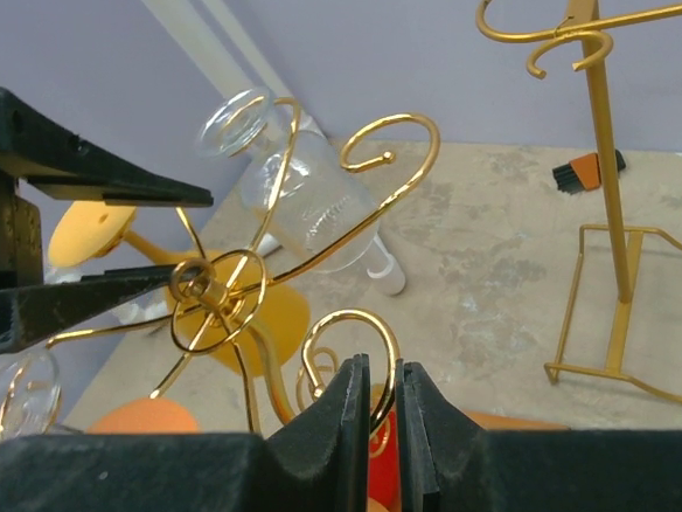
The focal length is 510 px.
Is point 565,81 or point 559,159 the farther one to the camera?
point 559,159

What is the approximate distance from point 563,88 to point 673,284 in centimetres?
24.5

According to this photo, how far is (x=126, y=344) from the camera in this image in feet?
2.68

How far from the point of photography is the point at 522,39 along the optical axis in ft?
0.73

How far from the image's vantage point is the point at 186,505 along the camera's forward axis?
3.1cm

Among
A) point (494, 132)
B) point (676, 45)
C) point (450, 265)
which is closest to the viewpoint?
point (676, 45)

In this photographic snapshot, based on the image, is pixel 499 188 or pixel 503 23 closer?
pixel 503 23

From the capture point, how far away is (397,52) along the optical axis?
25.10 inches

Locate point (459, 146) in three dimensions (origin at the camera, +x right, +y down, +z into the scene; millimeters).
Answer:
(167, -153, 701)

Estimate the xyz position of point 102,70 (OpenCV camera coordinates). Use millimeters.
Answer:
(-344, -269, 773)

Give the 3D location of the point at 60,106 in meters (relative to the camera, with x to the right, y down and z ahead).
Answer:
(-0.388, -0.207, 0.744)

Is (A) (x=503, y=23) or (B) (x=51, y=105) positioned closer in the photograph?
(A) (x=503, y=23)

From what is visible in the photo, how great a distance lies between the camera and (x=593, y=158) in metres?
0.56

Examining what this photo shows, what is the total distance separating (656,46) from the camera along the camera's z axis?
450mm

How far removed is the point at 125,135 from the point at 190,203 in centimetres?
61.8

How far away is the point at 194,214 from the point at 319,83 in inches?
12.48

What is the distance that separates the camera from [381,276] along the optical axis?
57.4 cm

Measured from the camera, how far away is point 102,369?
0.81m

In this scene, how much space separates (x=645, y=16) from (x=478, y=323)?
375 millimetres

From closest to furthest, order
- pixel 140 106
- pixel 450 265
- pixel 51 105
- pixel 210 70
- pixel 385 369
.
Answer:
pixel 385 369
pixel 210 70
pixel 450 265
pixel 51 105
pixel 140 106

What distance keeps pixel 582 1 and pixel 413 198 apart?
468 millimetres

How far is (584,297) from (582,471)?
509 millimetres

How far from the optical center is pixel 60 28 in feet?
2.38
